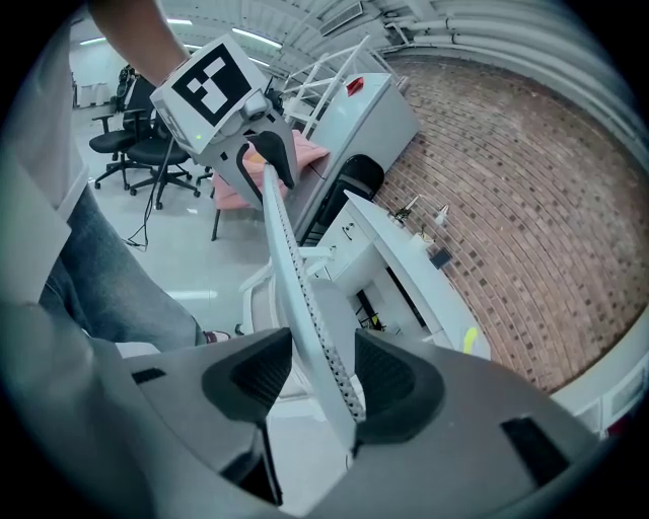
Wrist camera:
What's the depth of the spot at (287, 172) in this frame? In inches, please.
7.8 inches
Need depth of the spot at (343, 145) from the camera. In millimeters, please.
888 millimeters
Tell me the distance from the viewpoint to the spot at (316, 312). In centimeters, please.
9.2 centimeters
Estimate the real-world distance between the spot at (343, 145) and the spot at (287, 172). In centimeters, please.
94.0 centimeters
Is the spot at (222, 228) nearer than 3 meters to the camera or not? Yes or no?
Yes
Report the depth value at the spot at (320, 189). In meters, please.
1.104 meters
